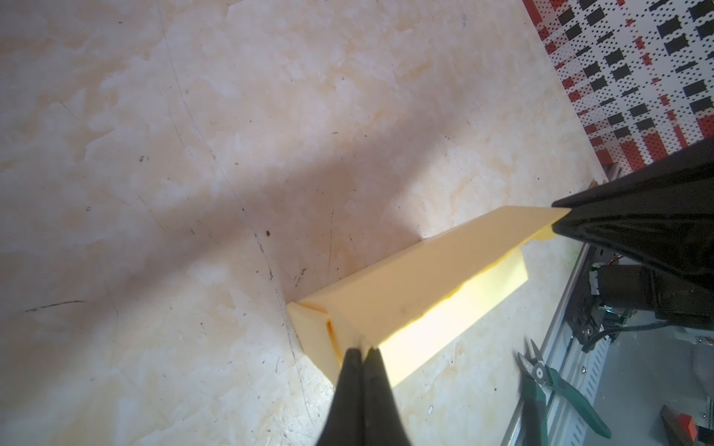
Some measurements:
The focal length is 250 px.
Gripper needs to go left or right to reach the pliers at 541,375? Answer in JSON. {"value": "right"}
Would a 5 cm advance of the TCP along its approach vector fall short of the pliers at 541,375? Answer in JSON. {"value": true}
